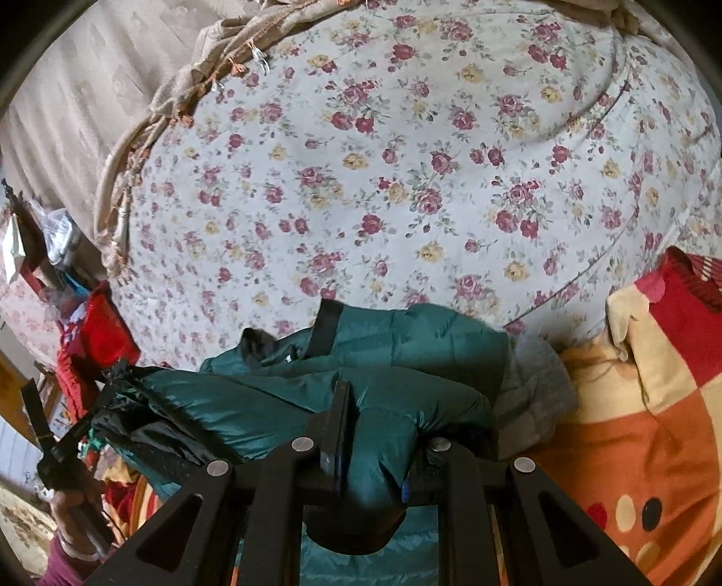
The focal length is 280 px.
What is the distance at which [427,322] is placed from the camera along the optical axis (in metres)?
0.270

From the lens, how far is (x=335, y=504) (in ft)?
0.215

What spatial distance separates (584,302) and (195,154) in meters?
0.594

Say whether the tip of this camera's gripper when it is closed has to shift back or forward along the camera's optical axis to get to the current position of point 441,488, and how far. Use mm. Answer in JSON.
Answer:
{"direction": "back", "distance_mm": 65}

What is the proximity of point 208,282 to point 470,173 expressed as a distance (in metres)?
0.444

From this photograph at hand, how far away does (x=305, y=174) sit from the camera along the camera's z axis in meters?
0.311

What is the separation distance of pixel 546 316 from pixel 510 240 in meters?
0.096

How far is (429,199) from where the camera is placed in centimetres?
29.8

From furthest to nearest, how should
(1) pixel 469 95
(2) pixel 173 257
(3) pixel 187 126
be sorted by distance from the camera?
1. (2) pixel 173 257
2. (3) pixel 187 126
3. (1) pixel 469 95

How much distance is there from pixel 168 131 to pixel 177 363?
53.0 centimetres

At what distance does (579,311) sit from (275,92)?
471mm

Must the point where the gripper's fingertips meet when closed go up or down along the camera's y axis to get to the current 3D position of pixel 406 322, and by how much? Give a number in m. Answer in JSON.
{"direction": "up", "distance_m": 0.034}

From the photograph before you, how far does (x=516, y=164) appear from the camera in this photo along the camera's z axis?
25.5 cm

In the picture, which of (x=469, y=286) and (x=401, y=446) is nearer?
(x=401, y=446)

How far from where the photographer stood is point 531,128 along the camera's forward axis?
0.733ft

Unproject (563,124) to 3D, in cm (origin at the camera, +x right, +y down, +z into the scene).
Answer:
(24.0, -23.5, 20.6)

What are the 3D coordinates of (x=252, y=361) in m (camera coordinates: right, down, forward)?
(-0.155, 0.059, 0.365)

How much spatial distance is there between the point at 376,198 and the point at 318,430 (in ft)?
0.961

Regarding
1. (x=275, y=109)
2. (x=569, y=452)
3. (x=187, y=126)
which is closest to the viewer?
(x=569, y=452)

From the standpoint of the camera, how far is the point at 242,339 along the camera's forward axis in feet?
1.267

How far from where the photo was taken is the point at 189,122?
31.2 cm

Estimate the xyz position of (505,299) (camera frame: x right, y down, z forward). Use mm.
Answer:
(158, -22, 282)

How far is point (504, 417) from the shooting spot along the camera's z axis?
0.223 m

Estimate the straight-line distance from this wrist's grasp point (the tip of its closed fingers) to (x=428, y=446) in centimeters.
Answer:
5.3

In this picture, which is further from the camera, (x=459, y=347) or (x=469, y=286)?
(x=469, y=286)

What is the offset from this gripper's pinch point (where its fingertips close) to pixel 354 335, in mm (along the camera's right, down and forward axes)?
(-11, -19, 182)

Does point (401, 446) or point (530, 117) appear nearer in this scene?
point (401, 446)
